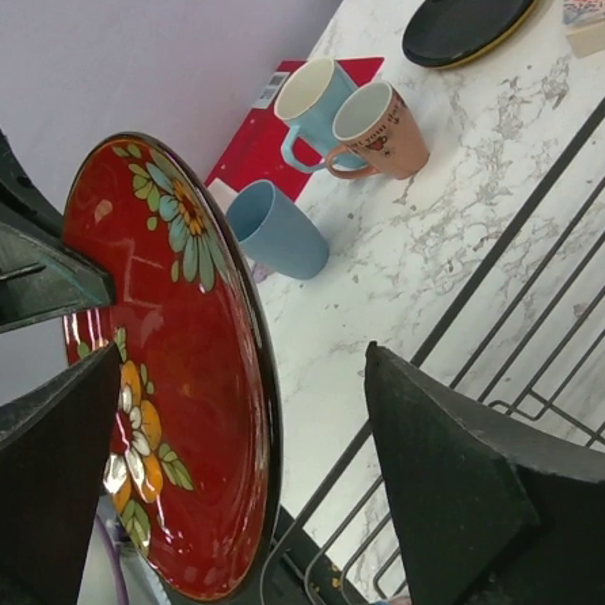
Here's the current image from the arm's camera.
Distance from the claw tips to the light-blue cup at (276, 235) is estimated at 38.2 centimetres.
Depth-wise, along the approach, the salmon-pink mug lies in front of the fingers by 34.3 centimetres.
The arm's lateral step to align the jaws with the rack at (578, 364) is 22.3 centimetres to the right.
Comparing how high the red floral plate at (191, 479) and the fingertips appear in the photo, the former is lower.
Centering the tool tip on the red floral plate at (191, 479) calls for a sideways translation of 1.8 centimetres to the left.
